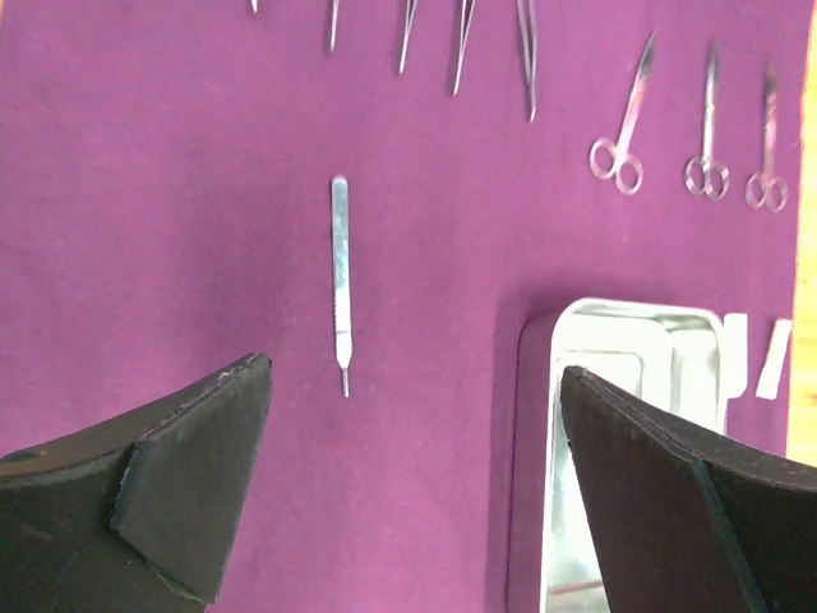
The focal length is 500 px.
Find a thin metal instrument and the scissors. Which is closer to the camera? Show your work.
Thin metal instrument: pixel (338, 184), depth ≈ 29.4 cm
Scissors: pixel (767, 190), depth ≈ 45.2 cm
Comparison: 29.4 < 45.2
Answer: thin metal instrument
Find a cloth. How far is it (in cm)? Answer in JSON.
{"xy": [176, 134], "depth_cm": 26.0}
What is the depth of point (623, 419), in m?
0.104
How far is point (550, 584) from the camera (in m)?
0.345
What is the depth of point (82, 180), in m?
0.243
